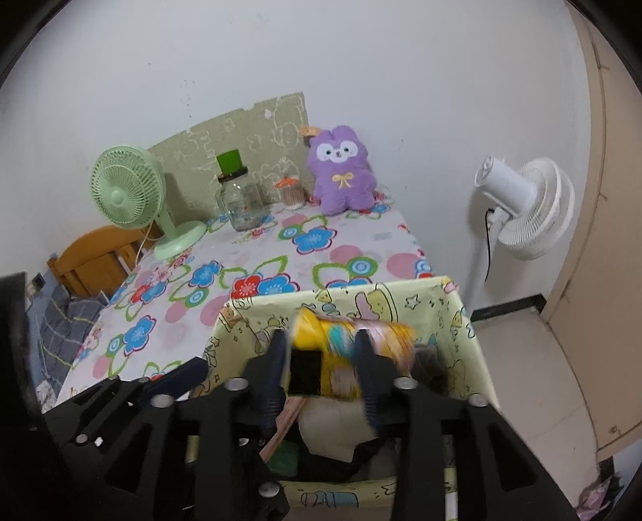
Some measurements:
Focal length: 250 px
the surface at x=139, y=219 camera depth:
44.9cm
lens-to-surface at x=135, y=121 distance:
46.4cm
the surface at x=258, y=333 distance to camera:
22.6cm
estimated depth of the surface at x=253, y=124:
52.2cm
the surface at x=395, y=99 z distance from camera:
47.5cm
the surface at x=193, y=314 depth estimate:
35.9cm
the surface at x=253, y=124 distance from the surface at x=258, y=333:
53.6cm
d(the surface at x=395, y=99, the surface at x=332, y=481):
70.0cm
